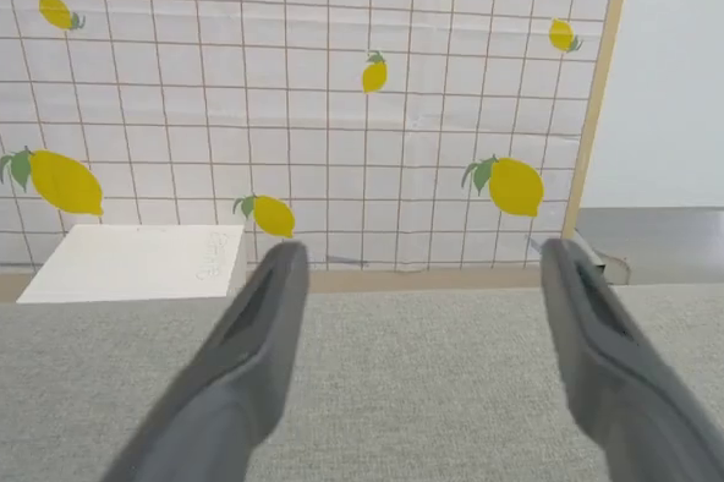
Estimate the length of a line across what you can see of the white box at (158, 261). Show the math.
Actual size ≈ 22.9 cm
Edges: (43, 264), (239, 259)
Size in pixels = √((239 - 43)² + (264 - 259)²) = 196 px
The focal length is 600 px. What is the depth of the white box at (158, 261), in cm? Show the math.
Depth = focal length × actual size / size in pixels = 600 × 22.9 / 196 = 70.1 cm
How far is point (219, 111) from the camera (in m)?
0.73
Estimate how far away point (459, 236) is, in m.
0.86
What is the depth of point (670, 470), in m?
0.07
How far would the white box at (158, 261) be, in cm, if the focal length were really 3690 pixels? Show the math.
Depth = focal length × actual size / size in pixels = 3690 × 22.9 / 196 = 431.1 cm
